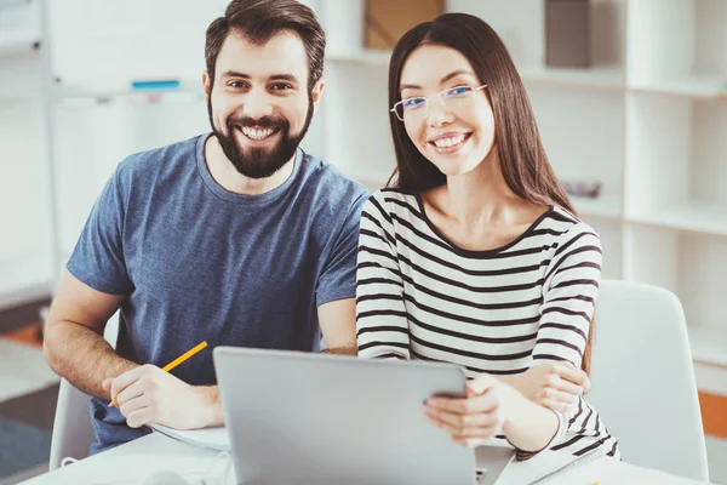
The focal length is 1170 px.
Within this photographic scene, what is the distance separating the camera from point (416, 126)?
1.62m

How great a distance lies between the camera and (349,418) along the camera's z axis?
1.28m

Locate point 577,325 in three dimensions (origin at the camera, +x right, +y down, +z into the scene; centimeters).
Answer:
(28, 11, 154)

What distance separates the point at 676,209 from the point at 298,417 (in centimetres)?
233

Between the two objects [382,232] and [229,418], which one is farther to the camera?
[382,232]

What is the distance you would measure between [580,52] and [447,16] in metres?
1.89

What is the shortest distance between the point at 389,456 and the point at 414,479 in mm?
42

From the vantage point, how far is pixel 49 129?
3.51m

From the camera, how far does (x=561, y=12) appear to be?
343 cm

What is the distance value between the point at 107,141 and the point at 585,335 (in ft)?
8.16

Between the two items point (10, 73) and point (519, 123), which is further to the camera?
point (10, 73)

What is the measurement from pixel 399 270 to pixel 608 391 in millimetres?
361

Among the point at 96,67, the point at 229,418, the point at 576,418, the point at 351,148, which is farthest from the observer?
the point at 351,148

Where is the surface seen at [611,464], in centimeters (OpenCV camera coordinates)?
(32, 29, 150)

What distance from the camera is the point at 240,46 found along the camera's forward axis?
180 centimetres

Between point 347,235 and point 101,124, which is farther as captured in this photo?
point 101,124

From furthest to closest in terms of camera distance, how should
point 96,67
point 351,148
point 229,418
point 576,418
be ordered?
point 351,148 → point 96,67 → point 576,418 → point 229,418

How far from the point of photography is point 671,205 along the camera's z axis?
11.3ft

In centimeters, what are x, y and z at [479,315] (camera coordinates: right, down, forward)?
(16, 10, 163)

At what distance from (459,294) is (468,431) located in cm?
42

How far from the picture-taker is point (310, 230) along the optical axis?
1837mm

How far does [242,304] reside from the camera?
1.84m

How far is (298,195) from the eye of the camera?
73.0 inches
